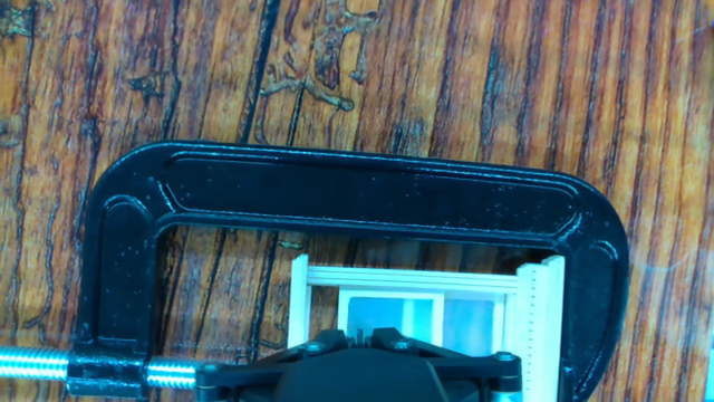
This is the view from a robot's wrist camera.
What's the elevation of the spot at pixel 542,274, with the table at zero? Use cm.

2.3cm.

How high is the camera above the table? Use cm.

28.9cm.

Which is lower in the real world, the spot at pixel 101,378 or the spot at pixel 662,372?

The spot at pixel 662,372.

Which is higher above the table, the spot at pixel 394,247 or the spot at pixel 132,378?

The spot at pixel 132,378.

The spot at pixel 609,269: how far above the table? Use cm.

1.7cm.

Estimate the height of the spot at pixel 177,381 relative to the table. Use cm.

2.1cm.

